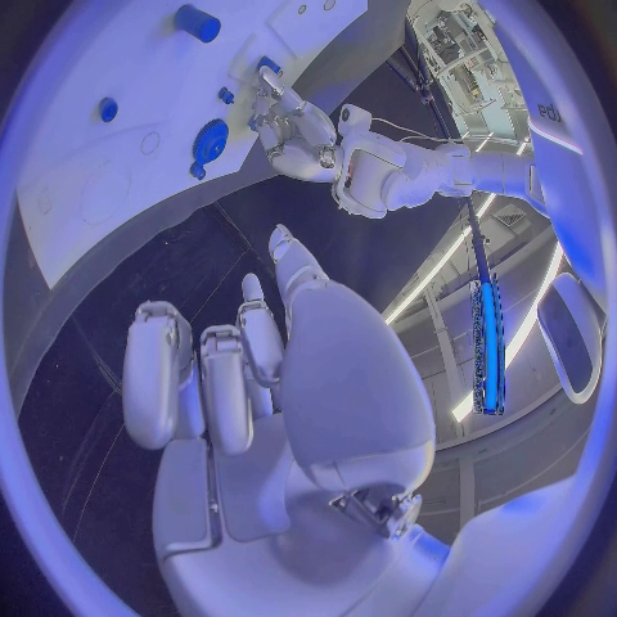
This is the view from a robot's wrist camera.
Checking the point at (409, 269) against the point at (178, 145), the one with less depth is the point at (178, 145).
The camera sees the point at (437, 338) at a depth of 2034 mm.
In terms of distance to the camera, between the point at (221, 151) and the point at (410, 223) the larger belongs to the point at (410, 223).
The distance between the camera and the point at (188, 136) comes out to 154 mm.
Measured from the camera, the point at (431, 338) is 2324 mm away.
